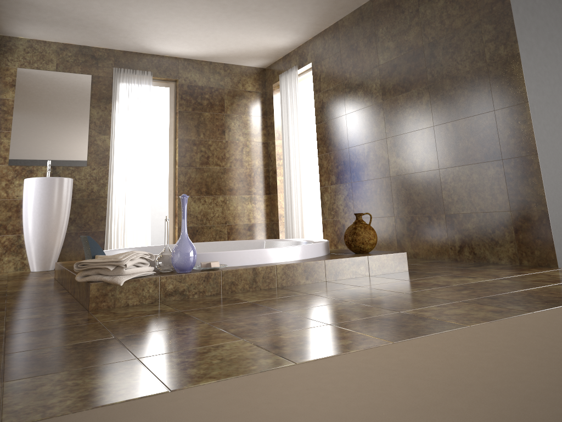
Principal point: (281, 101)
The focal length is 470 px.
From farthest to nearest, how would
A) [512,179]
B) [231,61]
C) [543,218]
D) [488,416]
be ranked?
[231,61], [512,179], [543,218], [488,416]

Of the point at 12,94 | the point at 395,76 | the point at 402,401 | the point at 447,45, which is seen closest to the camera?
the point at 402,401

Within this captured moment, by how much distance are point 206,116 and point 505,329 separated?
501cm

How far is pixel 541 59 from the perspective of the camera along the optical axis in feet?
11.2

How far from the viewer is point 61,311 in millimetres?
2246

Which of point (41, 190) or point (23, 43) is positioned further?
point (23, 43)

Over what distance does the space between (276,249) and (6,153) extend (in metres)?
3.57

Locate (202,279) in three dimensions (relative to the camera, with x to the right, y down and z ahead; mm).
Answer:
(-412, 935, 2500)

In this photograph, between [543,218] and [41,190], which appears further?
[41,190]

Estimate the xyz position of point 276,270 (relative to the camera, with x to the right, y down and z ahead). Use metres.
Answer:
(-0.03, 0.96, 2.72)

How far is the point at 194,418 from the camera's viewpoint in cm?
93

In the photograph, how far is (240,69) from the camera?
660cm

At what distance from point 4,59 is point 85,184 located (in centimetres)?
164

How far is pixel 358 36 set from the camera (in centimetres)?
495

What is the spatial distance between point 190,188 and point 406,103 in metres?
2.96

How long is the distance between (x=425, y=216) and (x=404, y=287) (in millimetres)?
1598

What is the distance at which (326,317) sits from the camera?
5.91ft

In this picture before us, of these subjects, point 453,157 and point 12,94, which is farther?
point 12,94

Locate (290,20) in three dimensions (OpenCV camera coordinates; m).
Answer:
(0.11, -0.89, 5.23)

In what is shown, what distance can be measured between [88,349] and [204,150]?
458cm

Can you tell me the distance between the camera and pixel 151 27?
523 cm

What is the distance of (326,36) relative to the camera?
18.0ft

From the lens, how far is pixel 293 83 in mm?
5970
